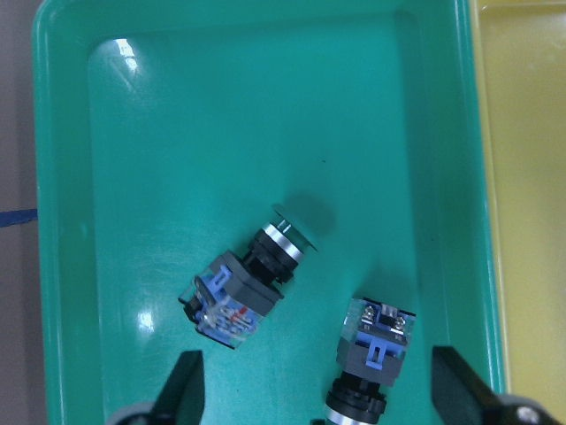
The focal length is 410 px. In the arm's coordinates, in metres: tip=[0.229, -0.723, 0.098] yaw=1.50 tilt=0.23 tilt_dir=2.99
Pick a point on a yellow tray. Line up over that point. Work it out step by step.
Yellow tray: at (519, 35)
Where the gripper would land: (302, 325)
Gap right in the image ≈ 0.142 m
Gap up in the image ≈ 0.177 m
Image right, in the arm's axes = (cos(yaw), sin(yaw)) = (cos(1.50), sin(1.50)) = (0.071, 0.997)
Image up, in the arm's axes = (-sin(yaw), cos(yaw)) = (-0.997, 0.071)
Move = gap right × image right + gap up × image up = 0.142 × (0.071, 0.997) + 0.177 × (-0.997, 0.071) = (-0.166, 0.154) m
New position = tip + move = (0.229, -0.723) + (-0.166, 0.154) = (0.063, -0.569) m
Distance to move = √((-0.166)² + 0.154²) = 0.226 m
Lined up already (within 0.02 m)? 0.226 ≥ 0.02, so no
